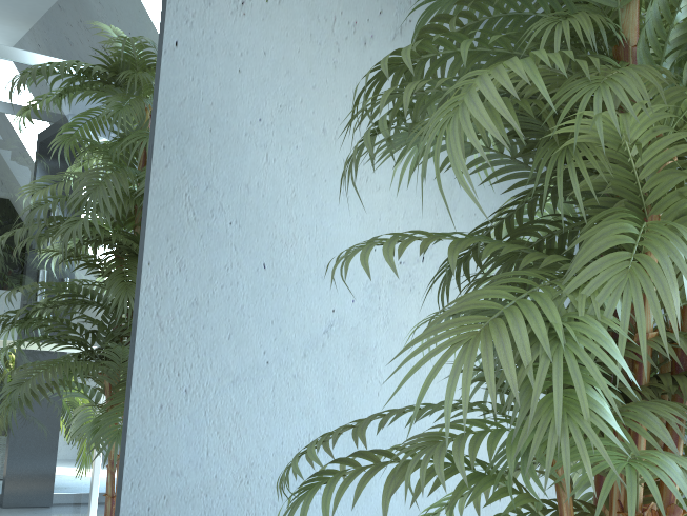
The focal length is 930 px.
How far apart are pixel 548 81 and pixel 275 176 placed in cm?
111

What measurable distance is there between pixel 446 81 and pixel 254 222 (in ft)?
3.32

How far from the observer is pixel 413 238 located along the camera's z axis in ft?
3.86

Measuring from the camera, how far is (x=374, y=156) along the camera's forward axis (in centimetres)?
136

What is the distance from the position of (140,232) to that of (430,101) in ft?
3.07

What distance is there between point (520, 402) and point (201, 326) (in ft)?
4.00

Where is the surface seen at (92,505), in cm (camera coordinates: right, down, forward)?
(-53, 52, 197)

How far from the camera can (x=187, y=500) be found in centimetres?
206

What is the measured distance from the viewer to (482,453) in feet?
8.21

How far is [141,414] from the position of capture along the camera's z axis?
6.62 ft

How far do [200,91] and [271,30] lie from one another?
25cm

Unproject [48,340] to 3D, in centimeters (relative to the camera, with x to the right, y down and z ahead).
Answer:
(-60, 17, 194)

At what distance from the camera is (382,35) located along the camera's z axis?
241 centimetres

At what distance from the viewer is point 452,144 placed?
0.95 meters

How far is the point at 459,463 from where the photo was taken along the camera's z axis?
1078 millimetres

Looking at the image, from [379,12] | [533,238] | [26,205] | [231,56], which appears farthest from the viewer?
[379,12]

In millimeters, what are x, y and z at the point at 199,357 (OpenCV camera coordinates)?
(-320, 222, 2095)

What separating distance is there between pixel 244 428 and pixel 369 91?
1.07 m

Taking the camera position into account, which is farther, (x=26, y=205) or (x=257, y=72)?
(x=257, y=72)

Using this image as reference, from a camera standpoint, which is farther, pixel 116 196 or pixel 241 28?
pixel 241 28

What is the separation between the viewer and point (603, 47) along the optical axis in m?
1.51

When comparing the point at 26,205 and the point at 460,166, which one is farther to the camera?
the point at 26,205

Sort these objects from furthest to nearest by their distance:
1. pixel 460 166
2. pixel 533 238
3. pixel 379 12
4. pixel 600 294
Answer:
pixel 379 12, pixel 533 238, pixel 600 294, pixel 460 166
